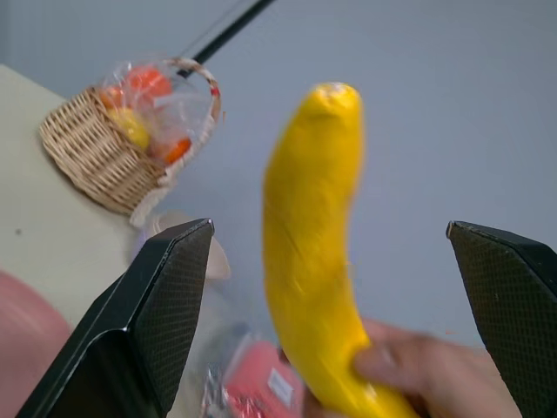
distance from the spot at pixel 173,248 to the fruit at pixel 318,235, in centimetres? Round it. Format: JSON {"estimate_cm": 6}
